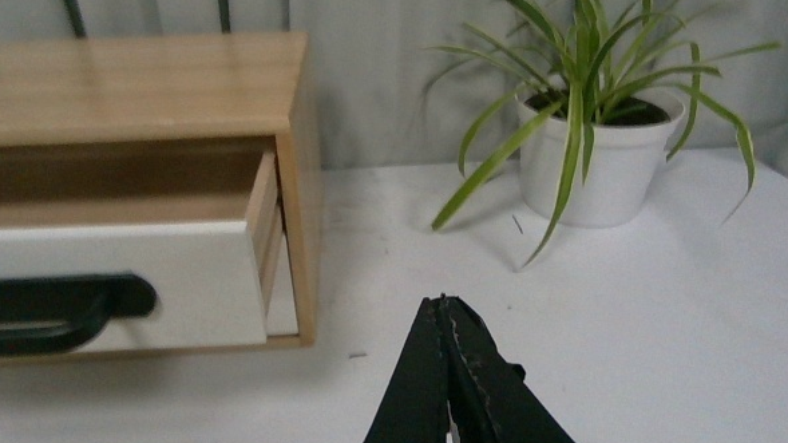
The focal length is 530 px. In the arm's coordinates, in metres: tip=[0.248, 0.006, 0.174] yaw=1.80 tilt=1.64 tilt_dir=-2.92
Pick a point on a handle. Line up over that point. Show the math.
Handle: pixel (39, 313)
Where the gripper would land: below the image
Error right in the image ≈ -0.173 m
Error up in the image ≈ 0.125 m
Image right, in the arm's axes = (cos(yaw), sin(yaw)) = (cos(1.80), sin(1.80)) = (-0.227, 0.974)
Image up, in the arm's axes = (-sin(yaw), cos(yaw)) = (-0.974, -0.227)
Move = error right * image right + error up * image up = -0.173 * (-0.227, 0.974) + 0.125 * (-0.974, -0.227) = (-0.082, -0.197) m
New position = tip + move = (0.248, 0.006) + (-0.082, -0.197) = (0.166, -0.191) m
Distance to move = sqrt((-0.082)^2 + (-0.197)^2) = 0.213 m
Lined up before moving (within 0.02 m)? 0.213 >= 0.02, so no
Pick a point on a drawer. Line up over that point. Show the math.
Drawer: pixel (193, 276)
Where the gripper would land: below the image
Error right in the image ≈ -0.102 m
Error up in the image ≈ 0.143 m
Image right, in the arm's axes = (cos(yaw), sin(yaw)) = (cos(1.80), sin(1.80)) = (-0.227, 0.974)
Image up, in the arm's axes = (-sin(yaw), cos(yaw)) = (-0.974, -0.227)
Move = error right * image right + error up * image up = -0.102 * (-0.227, 0.974) + 0.143 * (-0.974, -0.227) = (-0.116, -0.132) m
New position = tip + move = (0.248, 0.006) + (-0.116, -0.132) = (0.132, -0.126) m
Distance to move = sqrt((-0.116)^2 + (-0.132)^2) = 0.176 m
Lined up before moving (within 0.02 m)? 0.176 >= 0.02, so no
